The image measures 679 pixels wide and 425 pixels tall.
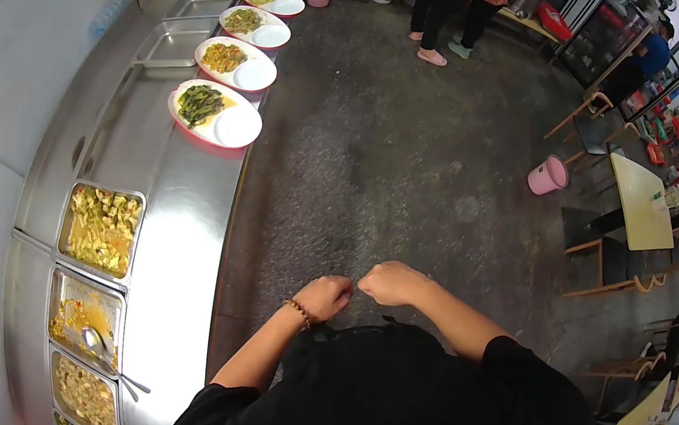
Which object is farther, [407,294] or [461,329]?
[407,294]

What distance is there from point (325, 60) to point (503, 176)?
1536 millimetres

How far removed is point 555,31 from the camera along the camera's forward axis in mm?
1806

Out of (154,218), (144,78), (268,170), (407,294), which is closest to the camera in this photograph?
(407,294)

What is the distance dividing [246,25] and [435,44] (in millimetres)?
1654

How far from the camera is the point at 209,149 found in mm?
721

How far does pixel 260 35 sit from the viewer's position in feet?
2.757

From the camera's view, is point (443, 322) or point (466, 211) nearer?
point (443, 322)

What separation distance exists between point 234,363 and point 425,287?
34.3 cm

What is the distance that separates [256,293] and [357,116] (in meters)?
1.208

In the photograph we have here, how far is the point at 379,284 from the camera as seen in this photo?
0.491 metres

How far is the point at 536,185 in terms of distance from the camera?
1.681m

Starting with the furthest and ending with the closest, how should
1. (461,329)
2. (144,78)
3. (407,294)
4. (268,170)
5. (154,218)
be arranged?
(268,170) → (144,78) → (154,218) → (407,294) → (461,329)

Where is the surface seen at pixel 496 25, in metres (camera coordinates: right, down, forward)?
(1.608, -1.857, 2.129)

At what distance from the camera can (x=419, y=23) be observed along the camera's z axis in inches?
73.06

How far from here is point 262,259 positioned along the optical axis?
1.445 meters

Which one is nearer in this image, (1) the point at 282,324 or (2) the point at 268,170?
(1) the point at 282,324

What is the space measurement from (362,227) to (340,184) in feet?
0.879

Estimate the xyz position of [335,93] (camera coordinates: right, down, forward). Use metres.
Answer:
(-0.026, -0.778, 1.780)

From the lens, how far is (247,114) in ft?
2.475

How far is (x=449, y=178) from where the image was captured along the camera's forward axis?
1752mm

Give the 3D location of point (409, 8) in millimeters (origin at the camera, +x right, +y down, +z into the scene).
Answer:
(679, -1923, 2172)

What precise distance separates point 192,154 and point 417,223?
1.261 metres
